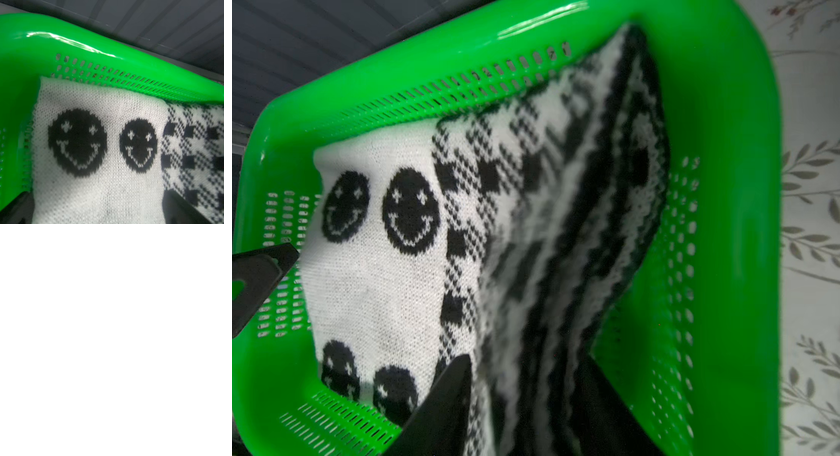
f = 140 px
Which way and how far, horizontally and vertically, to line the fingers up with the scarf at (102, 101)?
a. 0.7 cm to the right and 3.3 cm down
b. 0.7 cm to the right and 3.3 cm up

b

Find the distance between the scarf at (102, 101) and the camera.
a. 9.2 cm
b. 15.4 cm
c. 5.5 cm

b

